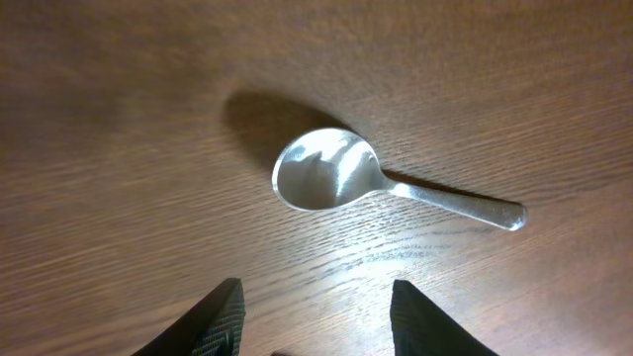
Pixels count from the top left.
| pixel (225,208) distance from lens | 0.152 meters |
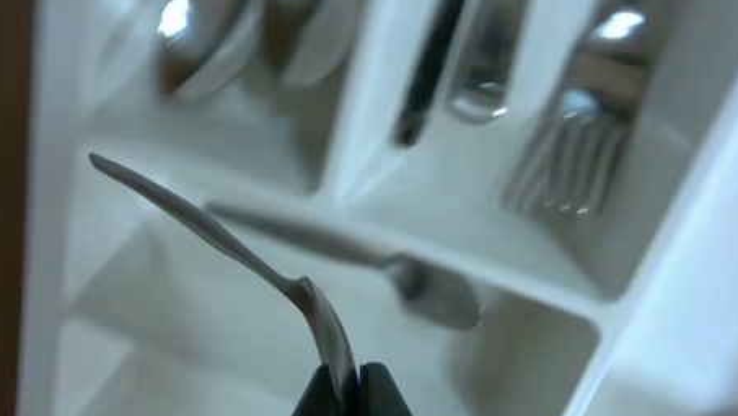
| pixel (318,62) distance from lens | 0.198 meters |
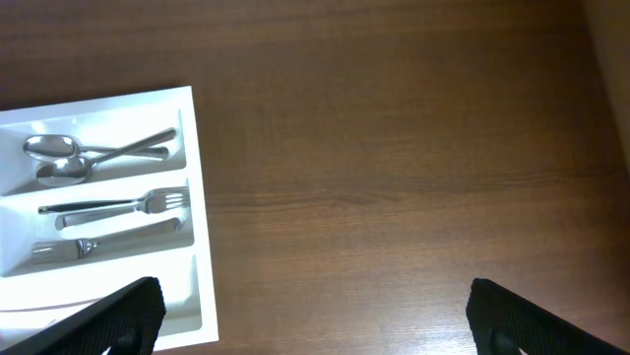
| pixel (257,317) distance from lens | 0.439 meters |
